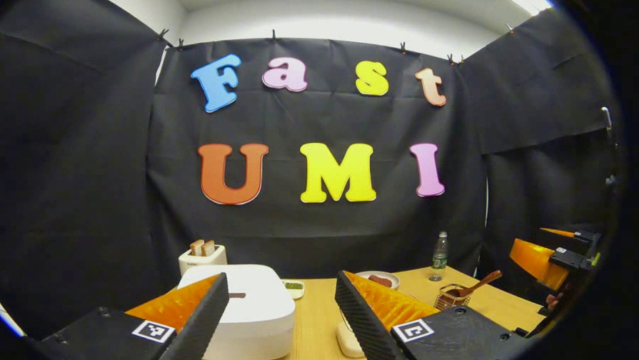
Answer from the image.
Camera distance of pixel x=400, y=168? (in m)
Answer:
0.937 m
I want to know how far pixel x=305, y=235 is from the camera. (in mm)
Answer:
860 mm
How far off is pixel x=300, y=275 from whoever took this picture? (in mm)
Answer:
839 mm
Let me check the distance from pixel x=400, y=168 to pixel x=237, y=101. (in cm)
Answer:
76.7 cm
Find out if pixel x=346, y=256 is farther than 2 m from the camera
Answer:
No
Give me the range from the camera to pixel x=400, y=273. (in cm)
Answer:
81.9 cm
